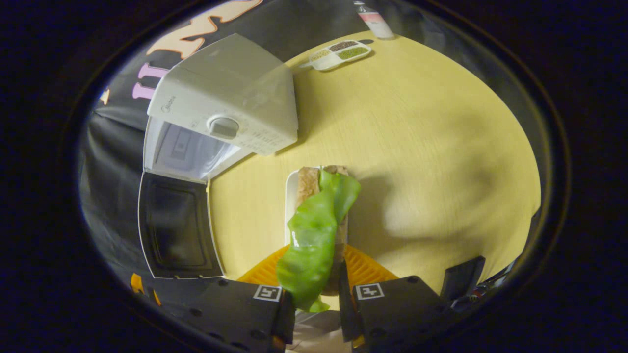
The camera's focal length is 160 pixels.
**Question:** Camera-to-microwave at column 231, row 88 range? Report lengths in centimeters.
**Answer:** 13.4

**Question:** Where along the depth axis is the point at column 427, row 202, counting from the camera? Report lengths in centimeters.
**Answer:** 14.1

**Question:** Does the point at column 438, row 144 appear deeper in the image than the point at column 271, row 180?
**Answer:** No

